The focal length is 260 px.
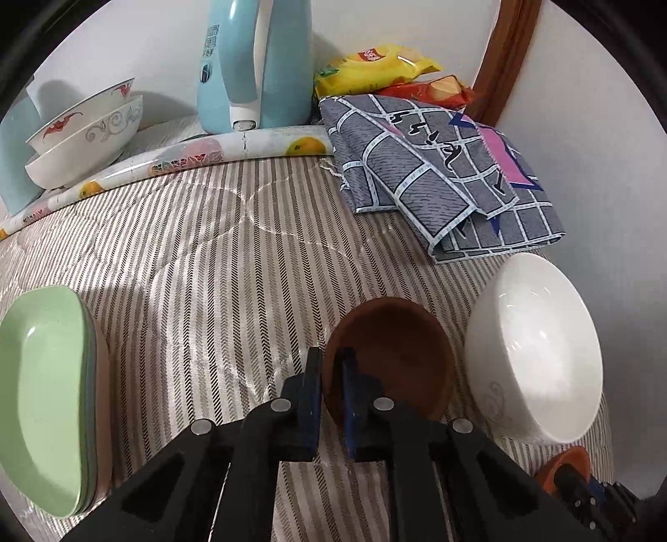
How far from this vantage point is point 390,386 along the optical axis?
0.132m

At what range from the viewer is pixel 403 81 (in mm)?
243

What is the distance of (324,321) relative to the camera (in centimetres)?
15.3

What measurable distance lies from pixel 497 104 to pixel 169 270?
1.991ft

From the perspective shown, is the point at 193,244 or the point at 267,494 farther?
the point at 193,244

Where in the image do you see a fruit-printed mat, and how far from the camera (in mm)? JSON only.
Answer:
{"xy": [267, 144], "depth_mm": 214}

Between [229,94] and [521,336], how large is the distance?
0.316m

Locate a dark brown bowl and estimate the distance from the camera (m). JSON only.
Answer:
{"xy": [399, 355], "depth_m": 0.135}

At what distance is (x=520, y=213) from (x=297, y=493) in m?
0.324

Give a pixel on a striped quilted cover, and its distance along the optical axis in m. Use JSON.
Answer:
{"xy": [200, 267], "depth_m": 0.160}

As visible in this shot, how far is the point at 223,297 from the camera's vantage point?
0.152 m

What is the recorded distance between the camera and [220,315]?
146mm

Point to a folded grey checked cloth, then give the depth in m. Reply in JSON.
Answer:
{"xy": [438, 175], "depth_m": 0.150}

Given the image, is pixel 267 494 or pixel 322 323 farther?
pixel 322 323

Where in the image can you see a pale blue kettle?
(254,62)

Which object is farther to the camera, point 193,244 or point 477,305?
point 193,244

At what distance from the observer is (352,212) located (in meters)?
0.202

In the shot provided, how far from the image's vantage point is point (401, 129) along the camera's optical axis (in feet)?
0.667

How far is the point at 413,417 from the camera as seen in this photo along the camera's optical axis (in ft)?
0.229

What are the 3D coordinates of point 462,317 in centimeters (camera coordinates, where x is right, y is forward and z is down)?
(9.7, 16.9, 2.0)

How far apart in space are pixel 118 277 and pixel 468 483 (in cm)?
22.8

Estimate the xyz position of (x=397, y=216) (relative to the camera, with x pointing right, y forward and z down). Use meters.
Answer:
(0.060, 0.215, -0.065)
